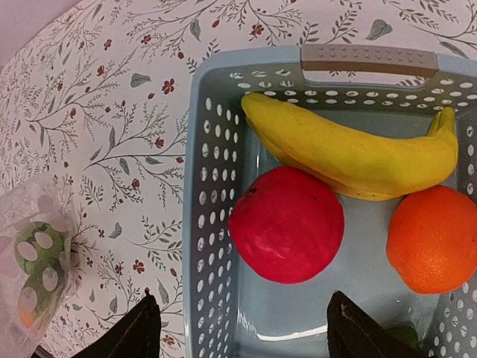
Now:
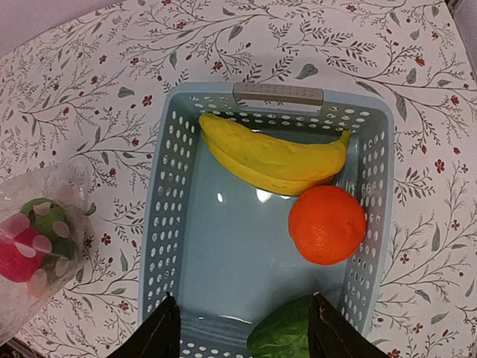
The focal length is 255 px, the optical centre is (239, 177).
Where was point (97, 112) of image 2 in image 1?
[108, 109]
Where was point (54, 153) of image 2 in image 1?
[65, 164]
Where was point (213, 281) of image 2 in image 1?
[279, 316]
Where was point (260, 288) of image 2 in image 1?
hidden
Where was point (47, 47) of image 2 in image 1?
[46, 44]
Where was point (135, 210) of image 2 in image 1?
[170, 231]
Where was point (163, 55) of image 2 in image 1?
[182, 26]
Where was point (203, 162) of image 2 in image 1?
[256, 163]
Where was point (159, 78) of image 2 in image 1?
[181, 55]
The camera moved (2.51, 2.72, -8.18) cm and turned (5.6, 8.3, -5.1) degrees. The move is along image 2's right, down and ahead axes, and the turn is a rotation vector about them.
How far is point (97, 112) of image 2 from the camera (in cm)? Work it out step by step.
In image 1: (108, 109)
Lens distortion: too large to triangulate
Estimated depth ≈ 34.0 cm
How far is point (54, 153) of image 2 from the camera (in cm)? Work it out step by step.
In image 1: (65, 164)
Lens distortion: too large to triangulate
Estimated depth ≈ 34.8 cm
